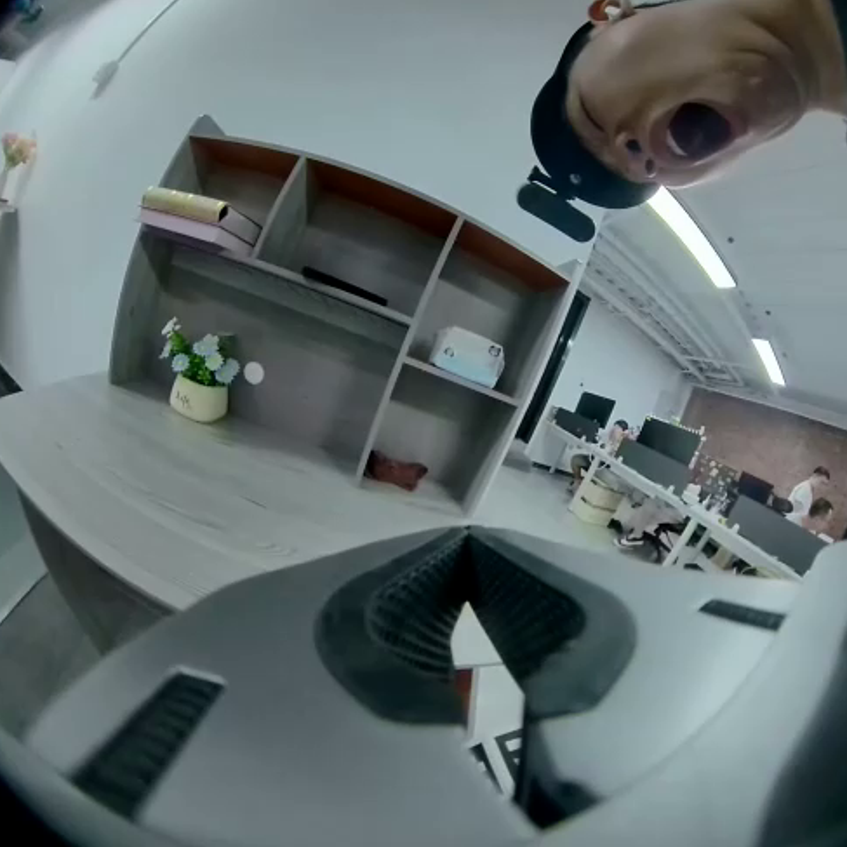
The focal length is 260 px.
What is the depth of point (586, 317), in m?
3.615
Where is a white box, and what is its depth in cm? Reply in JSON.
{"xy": [470, 357], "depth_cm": 50.1}
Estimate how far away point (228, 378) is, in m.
0.400
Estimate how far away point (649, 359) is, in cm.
404.0
